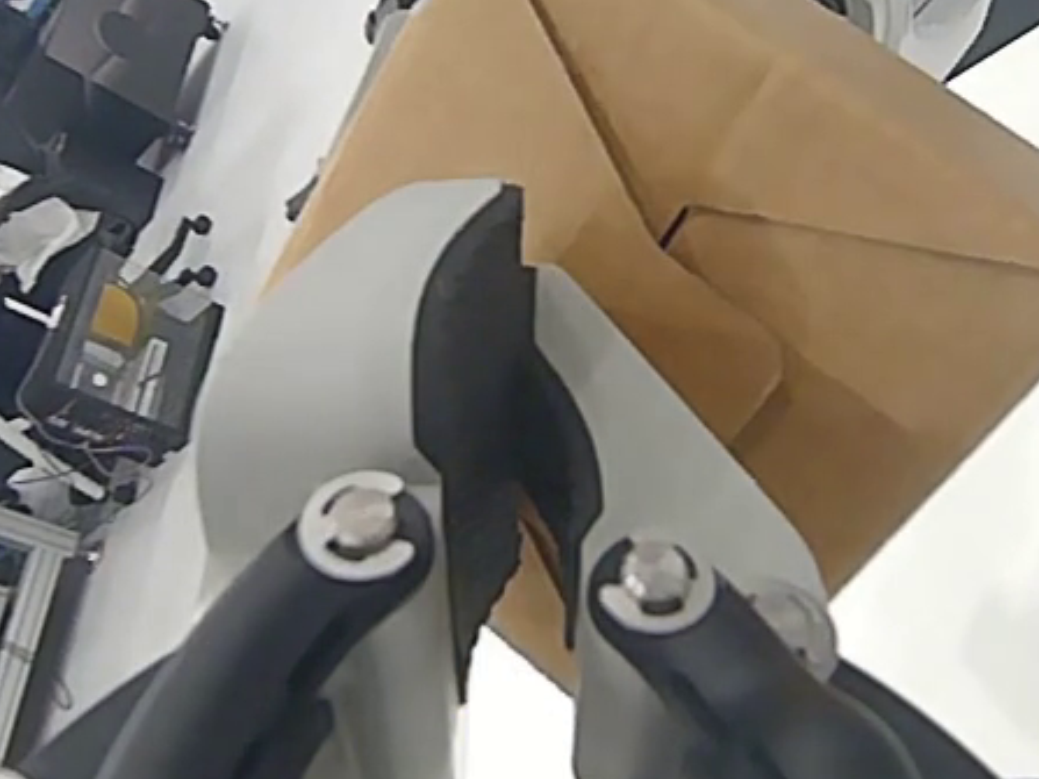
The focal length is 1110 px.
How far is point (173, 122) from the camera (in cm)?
450.5
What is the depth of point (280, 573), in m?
0.085
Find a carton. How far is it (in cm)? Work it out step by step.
Pixel: (733, 168)
Edge pixels: (399, 39), (1014, 406)
Apparent size = √((1014 - 399)² + (406 - 39)²) = 716 px
Real size ≈ 8.5 cm
Depth = focal length × real size / apparent size = 1110 × 8.5 / 716 = 13.2 cm
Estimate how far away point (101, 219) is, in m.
3.456
